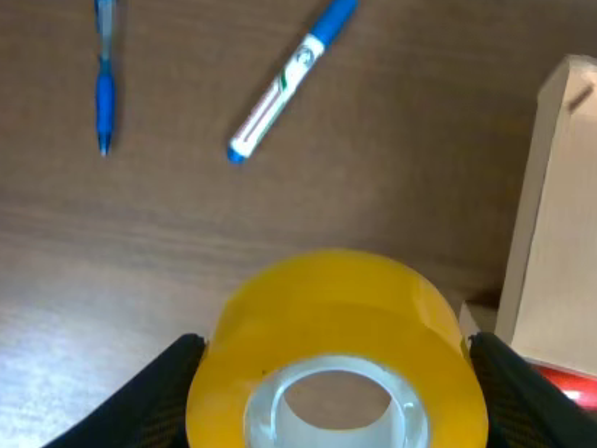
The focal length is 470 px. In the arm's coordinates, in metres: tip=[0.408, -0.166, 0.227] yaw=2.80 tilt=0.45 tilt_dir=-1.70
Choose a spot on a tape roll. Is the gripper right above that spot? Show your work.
Tape roll: pixel (338, 312)
Going straight down, the gripper lands at: (377, 232)
Offset right in the image ≈ 0.002 m
Offset up in the image ≈ 0.015 m (measured in the arm's xy plane; from this camera angle, the point appears below the landing spot)
Image right, in the arm's axes = (cos(yaw), sin(yaw)) = (cos(2.80), sin(2.80)) = (-0.942, 0.335)
Image up, in the arm's axes = (-sin(yaw), cos(yaw)) = (-0.335, -0.942)
Move = offset right * image right + offset up * image up = 0.002 * (-0.942, 0.335) + 0.015 * (-0.335, -0.942) = (-0.007, -0.013) m
Goal = tip + move = (0.408, -0.166) + (-0.007, -0.013) = (0.401, -0.179) m
Distance to move = sqrt((-0.007)^2 + (-0.013)^2) = 0.015 m
Lined up (within 0.02 m)? 0.015 < 0.02, so yes
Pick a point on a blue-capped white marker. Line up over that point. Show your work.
Blue-capped white marker: pixel (335, 16)
Going straight down, the gripper lands at: (377, 232)
Offset right in the image ≈ -0.029 m
Offset up in the image ≈ 0.146 m
Image right, in the arm's axes = (cos(yaw), sin(yaw)) = (cos(2.80), sin(2.80)) = (-0.942, 0.335)
Image up, in the arm's axes = (-sin(yaw), cos(yaw)) = (-0.335, -0.942)
Move = offset right * image right + offset up * image up = -0.029 * (-0.942, 0.335) + 0.146 * (-0.335, -0.942) = (-0.022, -0.147) m
Goal = tip + move = (0.408, -0.166) + (-0.022, -0.147) = (0.386, -0.313) m
Distance to move = sqrt((-0.022)^2 + (-0.147)^2) = 0.149 m
Lined up to begin with (within 0.02 m)? 0.149 >= 0.02, so no
